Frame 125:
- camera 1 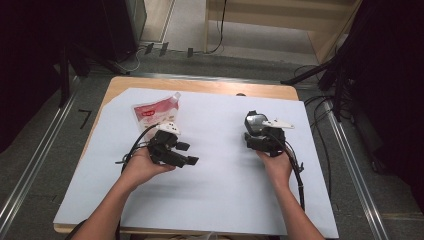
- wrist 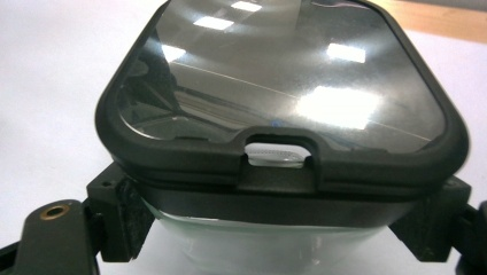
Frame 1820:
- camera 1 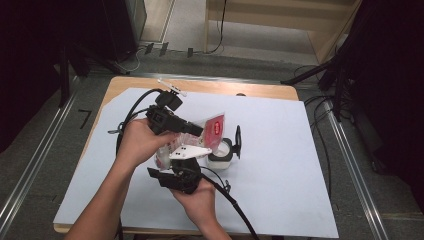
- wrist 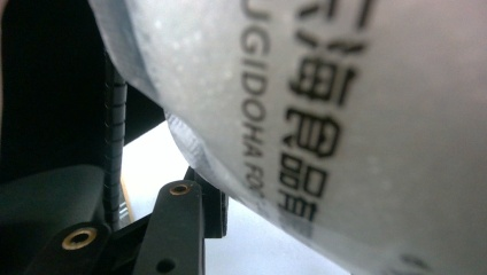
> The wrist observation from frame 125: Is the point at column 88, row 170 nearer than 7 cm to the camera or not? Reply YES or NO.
NO
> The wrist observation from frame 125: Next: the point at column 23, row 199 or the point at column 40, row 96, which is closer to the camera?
The point at column 23, row 199, it seems.
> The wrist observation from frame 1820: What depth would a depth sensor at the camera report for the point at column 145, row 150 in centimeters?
About 33.6 cm from the camera.
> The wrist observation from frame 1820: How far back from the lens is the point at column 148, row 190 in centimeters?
28.8 cm.
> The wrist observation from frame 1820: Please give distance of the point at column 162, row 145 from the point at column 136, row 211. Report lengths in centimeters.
The distance is about 9.2 cm.
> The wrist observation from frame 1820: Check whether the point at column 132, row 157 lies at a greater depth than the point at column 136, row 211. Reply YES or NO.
YES
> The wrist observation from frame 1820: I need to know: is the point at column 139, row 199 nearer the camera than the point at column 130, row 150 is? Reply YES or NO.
YES
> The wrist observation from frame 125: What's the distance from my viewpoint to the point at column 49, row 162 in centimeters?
Its depth is about 16.2 cm.
